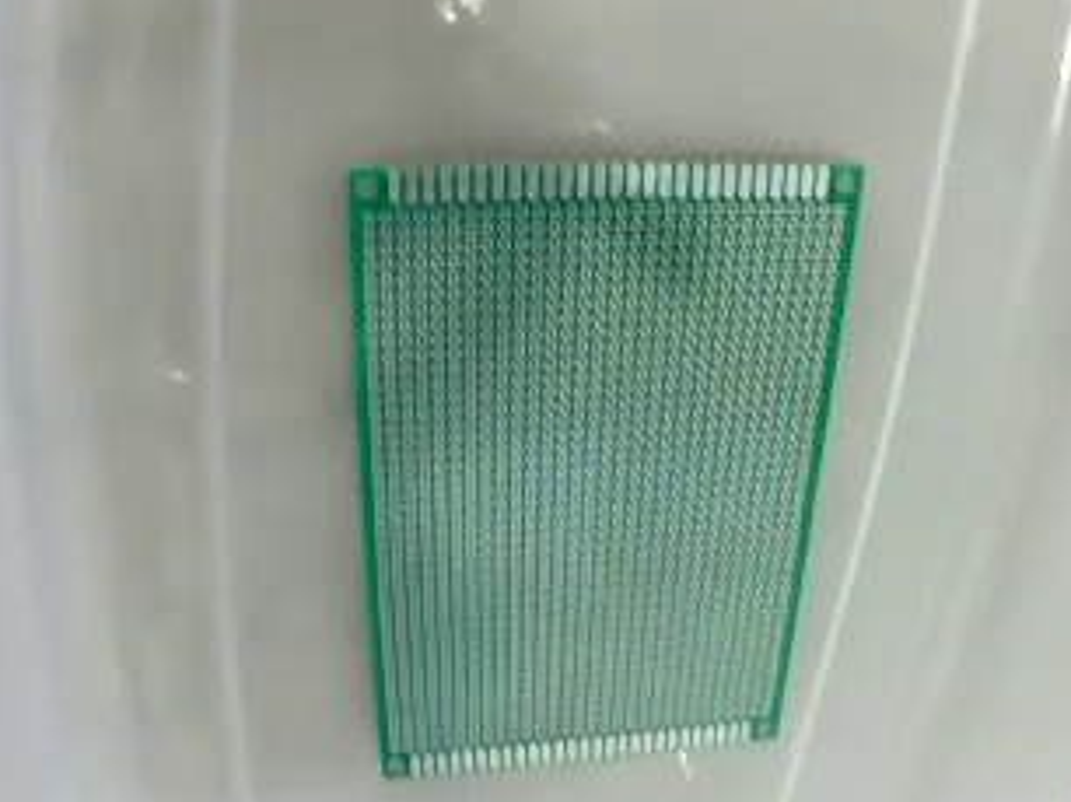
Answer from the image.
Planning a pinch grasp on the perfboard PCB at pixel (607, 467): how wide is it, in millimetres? Roughly 81 millimetres
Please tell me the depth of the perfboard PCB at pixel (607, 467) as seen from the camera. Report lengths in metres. Roughly 0.219 metres
